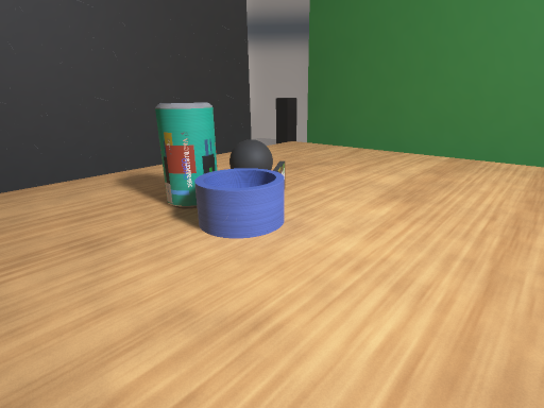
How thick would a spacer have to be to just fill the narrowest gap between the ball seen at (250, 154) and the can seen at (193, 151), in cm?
roughly 4.7 centimeters
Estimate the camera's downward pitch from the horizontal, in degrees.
roughly 19°
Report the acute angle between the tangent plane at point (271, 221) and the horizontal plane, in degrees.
roughly 90°
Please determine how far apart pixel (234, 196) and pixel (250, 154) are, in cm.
roughly 17.5 centimeters
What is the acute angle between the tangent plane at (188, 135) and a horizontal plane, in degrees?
roughly 90°
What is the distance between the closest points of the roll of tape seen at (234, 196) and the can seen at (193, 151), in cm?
roughly 1.9 centimeters
